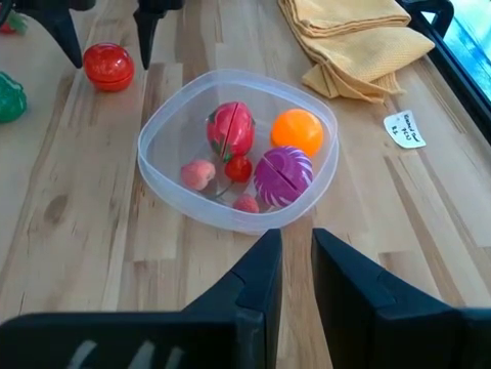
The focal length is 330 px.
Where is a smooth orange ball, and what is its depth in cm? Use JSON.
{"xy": [298, 132], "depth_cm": 32.7}
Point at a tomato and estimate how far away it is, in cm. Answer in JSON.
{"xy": [238, 165], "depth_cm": 32.0}
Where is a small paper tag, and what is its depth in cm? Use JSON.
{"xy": [400, 124], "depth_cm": 41.0}
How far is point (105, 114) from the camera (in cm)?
38.3
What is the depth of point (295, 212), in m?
0.300
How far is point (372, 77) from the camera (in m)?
0.436
